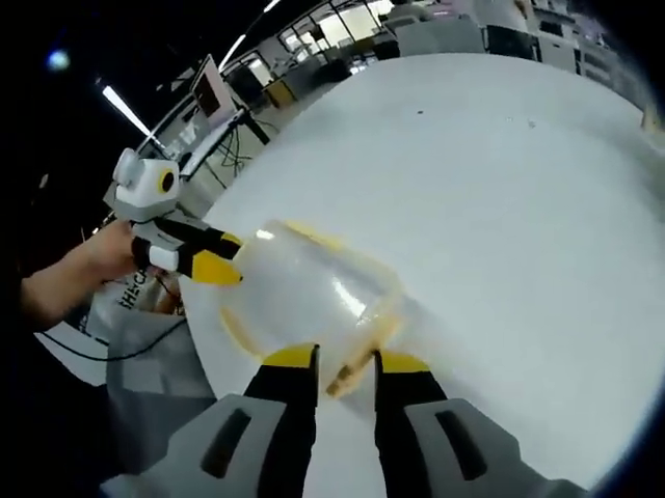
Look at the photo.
Tell me the distance from the viewpoint to pixel (495, 353). (in inches) Answer in JSON.
Answer:
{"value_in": 5.2}
Tell me the distance from the viewpoint to pixel (293, 112). (in inches) Answer in JSON.
Answer:
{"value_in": 130.5}
Tell me the distance from the viewpoint to pixel (221, 344). (in inches) Answer in JSON.
Answer:
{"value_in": 10.9}
